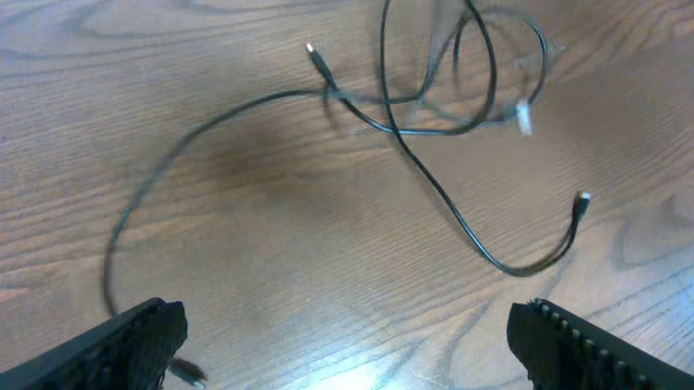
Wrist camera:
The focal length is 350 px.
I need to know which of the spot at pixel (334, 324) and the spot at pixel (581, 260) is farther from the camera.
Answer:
spot at pixel (581, 260)
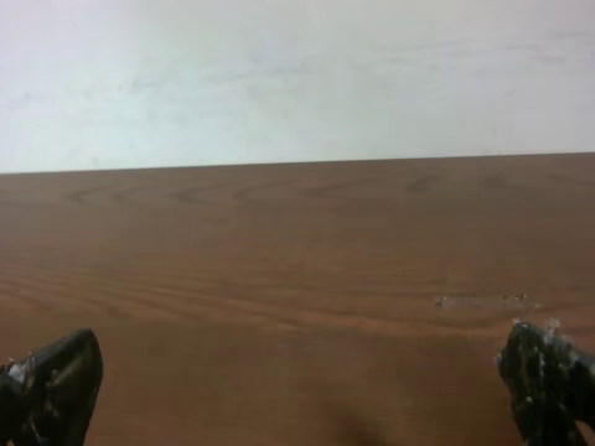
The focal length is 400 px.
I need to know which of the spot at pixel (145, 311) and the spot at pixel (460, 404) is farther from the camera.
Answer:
spot at pixel (145, 311)
